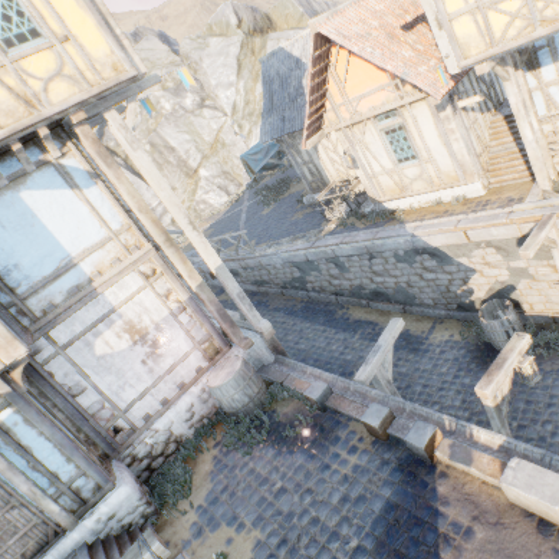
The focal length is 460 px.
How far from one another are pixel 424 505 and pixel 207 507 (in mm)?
4225

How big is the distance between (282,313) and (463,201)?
8332 millimetres

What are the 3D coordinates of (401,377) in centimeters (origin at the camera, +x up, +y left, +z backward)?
(-282, -361, -1328)

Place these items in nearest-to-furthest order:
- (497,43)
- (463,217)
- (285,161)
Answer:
(497,43) < (463,217) < (285,161)

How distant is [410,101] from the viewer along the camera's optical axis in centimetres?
1211

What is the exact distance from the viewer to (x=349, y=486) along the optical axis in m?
7.43

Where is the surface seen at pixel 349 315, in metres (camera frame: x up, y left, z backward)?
(-1.25, -2.61, -16.49)

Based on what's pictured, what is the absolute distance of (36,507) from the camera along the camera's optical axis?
343 inches

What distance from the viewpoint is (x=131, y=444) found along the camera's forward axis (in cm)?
1023

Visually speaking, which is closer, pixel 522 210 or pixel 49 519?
pixel 49 519

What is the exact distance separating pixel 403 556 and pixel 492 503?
4.40 ft

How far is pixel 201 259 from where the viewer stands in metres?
11.2

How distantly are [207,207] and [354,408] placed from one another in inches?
1417

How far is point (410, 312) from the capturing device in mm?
15138

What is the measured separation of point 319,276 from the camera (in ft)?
56.2

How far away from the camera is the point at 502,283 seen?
1211cm

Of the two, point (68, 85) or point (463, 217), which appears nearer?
point (68, 85)

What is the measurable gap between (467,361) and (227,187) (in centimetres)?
3227

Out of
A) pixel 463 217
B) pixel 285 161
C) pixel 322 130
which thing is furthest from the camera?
pixel 285 161

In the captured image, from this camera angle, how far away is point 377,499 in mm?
6952

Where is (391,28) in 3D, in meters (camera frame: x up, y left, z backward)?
(7.12, -3.17, -12.18)

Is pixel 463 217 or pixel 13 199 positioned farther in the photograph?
pixel 463 217

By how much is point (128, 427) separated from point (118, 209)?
449 cm
